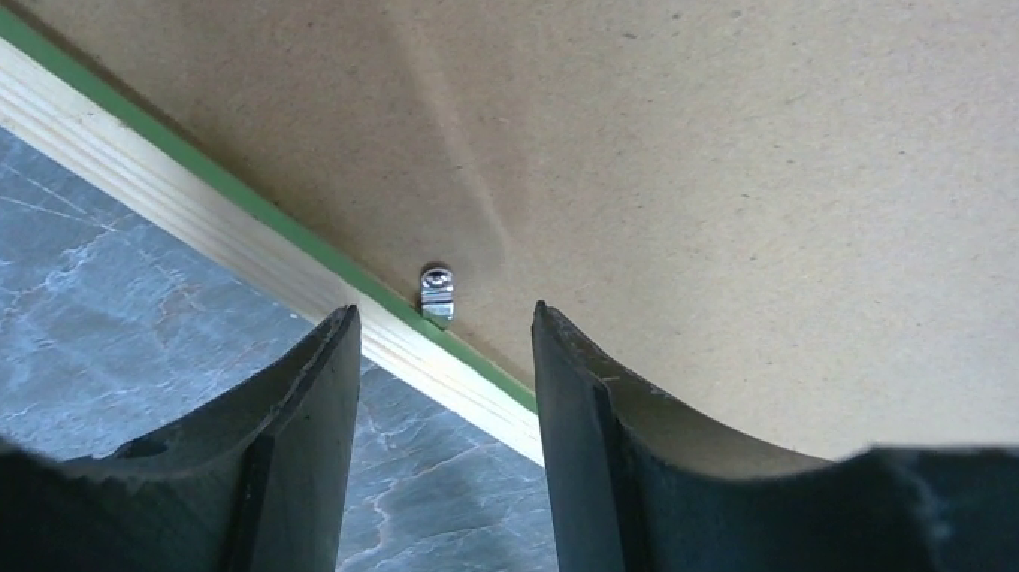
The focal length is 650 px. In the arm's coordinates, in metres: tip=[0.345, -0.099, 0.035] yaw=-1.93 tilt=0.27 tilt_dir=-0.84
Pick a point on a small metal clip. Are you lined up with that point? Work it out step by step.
Small metal clip: at (438, 277)
Spot straight below the gripper: (439, 273)
Gap right in the image ≈ -0.001 m
Gap up in the image ≈ -0.001 m
Image right, in the arm's axes = (cos(yaw), sin(yaw)) = (cos(-1.93), sin(-1.93)) = (-0.352, -0.936)
Image up, in the arm's axes = (-sin(yaw), cos(yaw)) = (0.936, -0.352)
Move = gap right * image right + gap up * image up = -0.001 * (-0.352, -0.936) + (-0.001) * (0.936, -0.352) = (-0.001, 0.001) m
Target = tip + move = (0.345, -0.099) + (-0.001, 0.001) = (0.344, -0.098) m
Length of the move = sqrt((-0.001)^2 + 0.001^2) = 0.001 m
Lined up (within 0.02 m)? 0.001 < 0.02, so yes
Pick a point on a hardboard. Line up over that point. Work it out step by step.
Hardboard: at (680, 97)
Spot straight below the gripper: (439, 273)
Gap right in the image ≈ 0.053 m
Gap up in the image ≈ 0.044 m
Image right, in the arm's axes = (cos(yaw), sin(yaw)) = (cos(-1.93), sin(-1.93)) = (-0.352, -0.936)
Image up, in the arm's axes = (-sin(yaw), cos(yaw)) = (0.936, -0.352)
Move = gap right * image right + gap up * image up = 0.053 * (-0.352, -0.936) + 0.044 * (0.936, -0.352) = (0.023, -0.065) m
Target = tip + move = (0.345, -0.099) + (0.023, -0.065) = (0.368, -0.164) m
Length of the move = sqrt(0.023^2 + (-0.065)^2) = 0.069 m
Lined up to begin with (within 0.02 m)? 0.069 >= 0.02, so no
